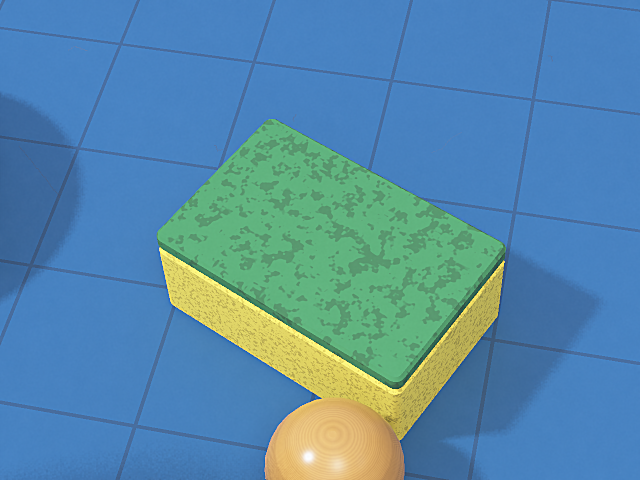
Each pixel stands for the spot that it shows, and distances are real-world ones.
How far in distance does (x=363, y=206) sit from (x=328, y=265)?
0.024 m

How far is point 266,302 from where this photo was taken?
1.367ft

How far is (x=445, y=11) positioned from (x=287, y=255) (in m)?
0.155

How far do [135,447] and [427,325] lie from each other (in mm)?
98

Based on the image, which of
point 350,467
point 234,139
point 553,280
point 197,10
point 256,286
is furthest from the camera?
point 197,10

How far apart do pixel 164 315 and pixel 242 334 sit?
0.033 metres

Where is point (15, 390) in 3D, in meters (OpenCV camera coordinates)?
(-0.096, 0.047, 0.446)

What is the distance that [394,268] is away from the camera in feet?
1.383

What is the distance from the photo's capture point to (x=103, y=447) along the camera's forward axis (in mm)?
433

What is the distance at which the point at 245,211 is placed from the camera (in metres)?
0.436

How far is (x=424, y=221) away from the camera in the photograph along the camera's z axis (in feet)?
1.416

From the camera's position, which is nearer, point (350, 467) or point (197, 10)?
point (350, 467)

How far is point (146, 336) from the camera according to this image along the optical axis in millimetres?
456

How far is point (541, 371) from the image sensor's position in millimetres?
444

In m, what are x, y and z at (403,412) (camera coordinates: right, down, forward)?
(0.024, 0.051, 0.417)

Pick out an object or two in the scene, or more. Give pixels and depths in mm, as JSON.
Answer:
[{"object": "sponge", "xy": [332, 273], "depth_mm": 421}]

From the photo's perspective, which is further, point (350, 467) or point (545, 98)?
point (545, 98)

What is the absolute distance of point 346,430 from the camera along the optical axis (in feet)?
1.277
